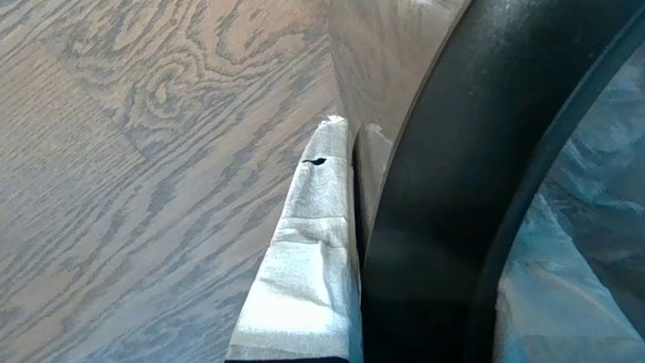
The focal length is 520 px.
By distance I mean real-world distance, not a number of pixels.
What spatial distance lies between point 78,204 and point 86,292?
0.323ft

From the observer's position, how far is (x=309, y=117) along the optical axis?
1.433ft

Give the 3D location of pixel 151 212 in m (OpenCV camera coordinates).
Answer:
(-0.156, 0.028, 0.485)

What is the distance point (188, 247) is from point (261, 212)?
3.17 inches

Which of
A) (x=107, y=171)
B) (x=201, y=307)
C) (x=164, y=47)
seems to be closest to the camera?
(x=164, y=47)

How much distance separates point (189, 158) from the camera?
1.508 feet

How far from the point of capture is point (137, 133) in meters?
0.452

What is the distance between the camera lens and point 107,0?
406 millimetres

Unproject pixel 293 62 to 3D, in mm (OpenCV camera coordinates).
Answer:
(-23, -97, 419)

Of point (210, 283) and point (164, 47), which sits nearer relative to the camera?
point (164, 47)

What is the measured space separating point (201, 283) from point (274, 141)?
168 mm

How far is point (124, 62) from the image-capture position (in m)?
0.426

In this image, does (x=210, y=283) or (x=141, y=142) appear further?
(x=210, y=283)

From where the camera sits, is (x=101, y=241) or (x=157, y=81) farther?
(x=101, y=241)

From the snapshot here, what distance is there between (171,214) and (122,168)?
0.059m

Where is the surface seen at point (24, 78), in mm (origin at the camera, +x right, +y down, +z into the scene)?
(-247, -86, 438)

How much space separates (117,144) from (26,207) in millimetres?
115

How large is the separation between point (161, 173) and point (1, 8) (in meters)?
0.178

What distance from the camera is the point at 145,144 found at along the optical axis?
456 mm

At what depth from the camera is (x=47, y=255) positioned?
511 millimetres

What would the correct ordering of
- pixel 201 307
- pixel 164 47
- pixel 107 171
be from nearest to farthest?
pixel 164 47, pixel 107 171, pixel 201 307

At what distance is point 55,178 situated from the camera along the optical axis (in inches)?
18.74

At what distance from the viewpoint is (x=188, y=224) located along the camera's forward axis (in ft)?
1.601
